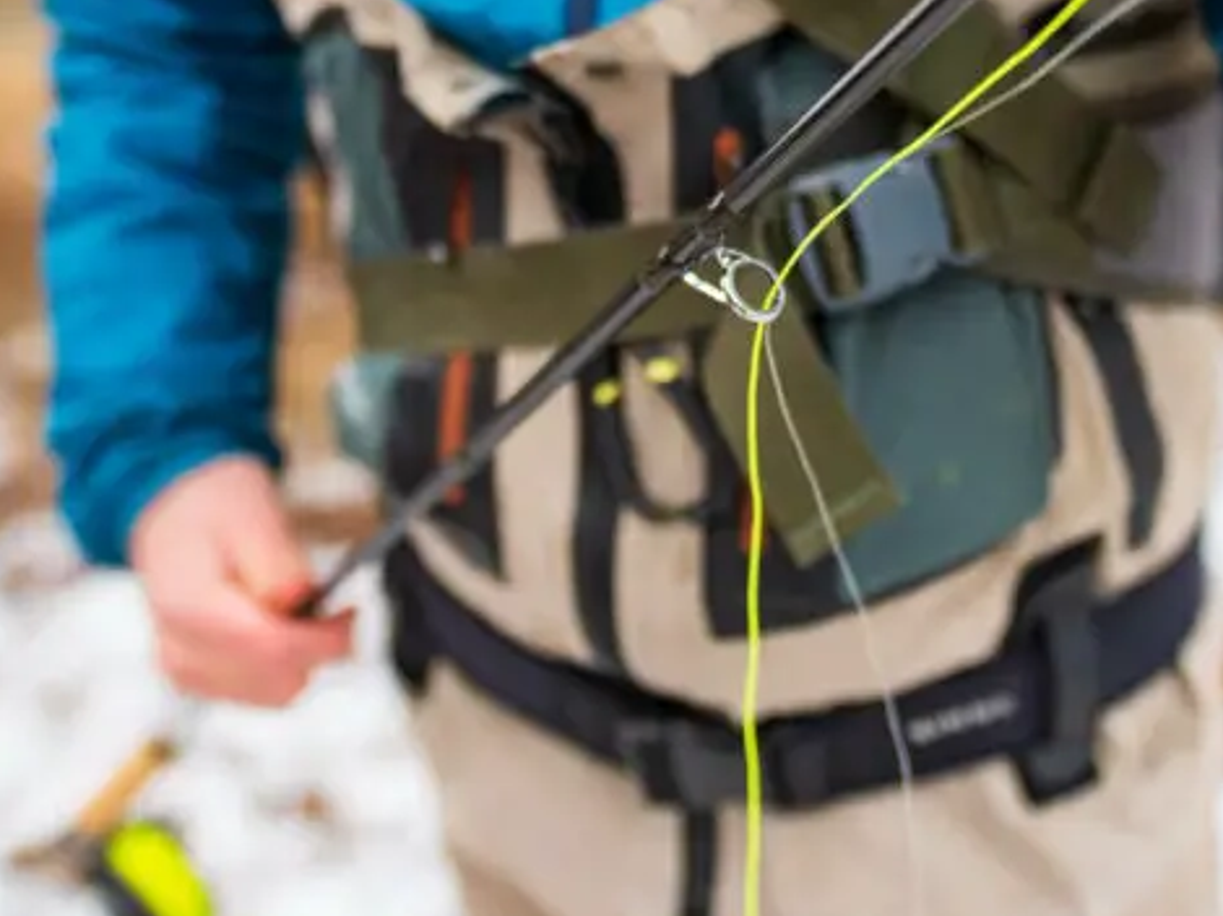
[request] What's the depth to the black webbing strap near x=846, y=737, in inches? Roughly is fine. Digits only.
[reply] 34
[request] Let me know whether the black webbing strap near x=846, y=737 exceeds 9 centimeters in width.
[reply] No.
